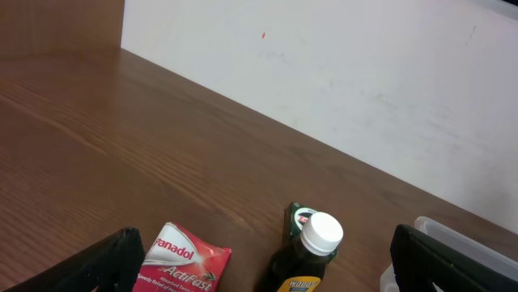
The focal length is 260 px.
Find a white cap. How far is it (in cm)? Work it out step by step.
Pixel: (322, 232)
Edges: (310, 251), (332, 217)
Apparent span = sqrt((332 - 310)^2 + (251 - 217)^2) = 40 px
Physical span: about 3.3 cm
Depth = focal length * physical span / apparent span = 260 * 3.3 / 40 = 21.4 cm
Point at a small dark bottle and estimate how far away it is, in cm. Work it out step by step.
Pixel: (294, 274)
Edges: (281, 247), (324, 272)
Apparent span = sqrt((324 - 281)^2 + (272 - 247)^2) = 50 px
Physical span: about 4.0 cm
Depth = focal length * physical span / apparent span = 260 * 4.0 / 50 = 20.8 cm
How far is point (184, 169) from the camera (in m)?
0.377
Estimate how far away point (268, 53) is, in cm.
57.2
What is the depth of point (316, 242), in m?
0.203
